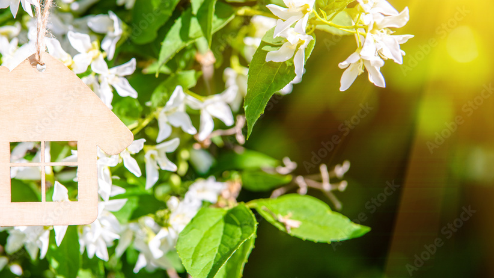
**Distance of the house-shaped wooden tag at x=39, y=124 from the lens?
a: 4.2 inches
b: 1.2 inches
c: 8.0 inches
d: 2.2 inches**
c

